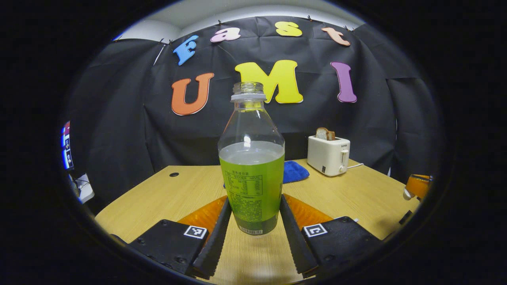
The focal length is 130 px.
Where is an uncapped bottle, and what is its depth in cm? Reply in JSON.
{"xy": [252, 166], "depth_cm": 8.8}
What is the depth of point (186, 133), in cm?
62.3
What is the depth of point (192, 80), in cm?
59.4
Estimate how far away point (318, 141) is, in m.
0.474
